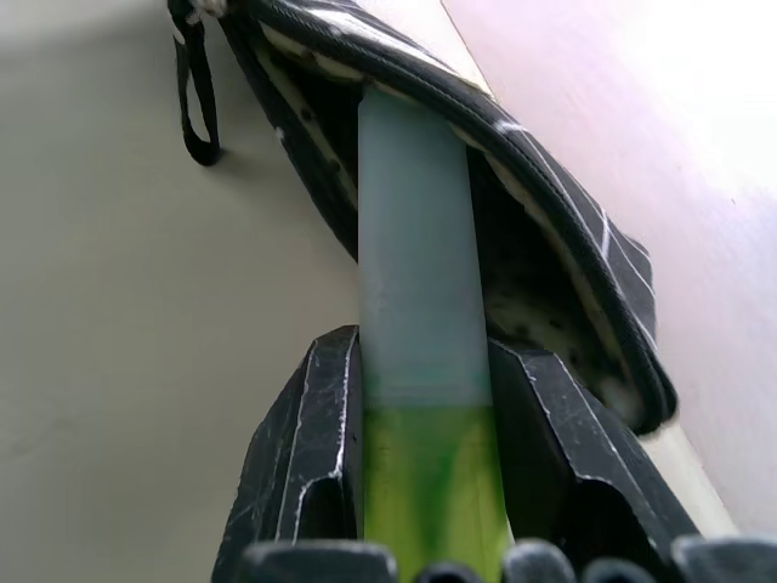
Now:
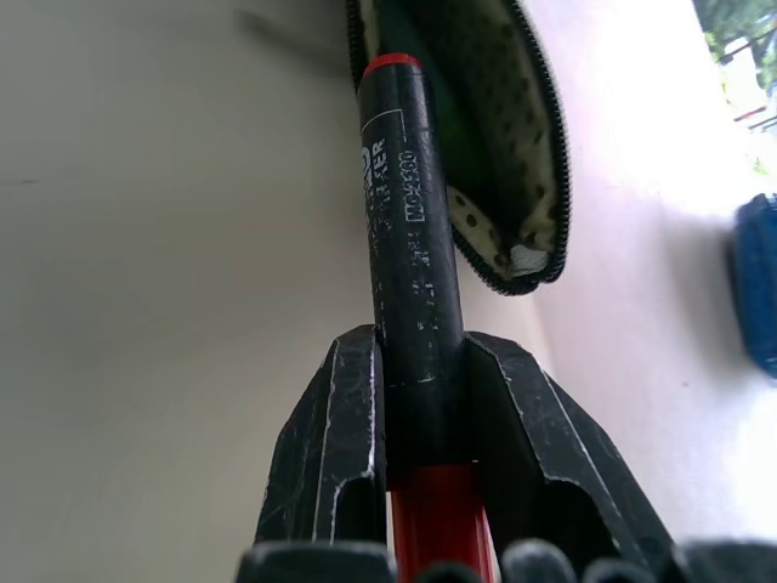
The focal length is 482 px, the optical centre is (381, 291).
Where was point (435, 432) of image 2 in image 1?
moved
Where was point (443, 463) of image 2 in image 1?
moved
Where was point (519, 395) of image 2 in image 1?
on the gripper
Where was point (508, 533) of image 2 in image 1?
on the gripper
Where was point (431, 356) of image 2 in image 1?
moved
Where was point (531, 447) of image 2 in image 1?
on the gripper
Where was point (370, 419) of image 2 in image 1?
on the gripper
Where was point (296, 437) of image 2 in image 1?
on the gripper
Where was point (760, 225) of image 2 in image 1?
out of view
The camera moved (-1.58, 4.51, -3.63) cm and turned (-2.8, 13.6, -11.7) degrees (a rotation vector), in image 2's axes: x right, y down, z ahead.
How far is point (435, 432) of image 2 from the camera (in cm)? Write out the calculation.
Match in image 1: it moved, so can't triangulate
Estimated depth ≈ 8.1 cm
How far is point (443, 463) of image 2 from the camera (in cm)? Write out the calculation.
Match in image 1: it moved, so can't triangulate
Estimated depth ≈ 8.0 cm
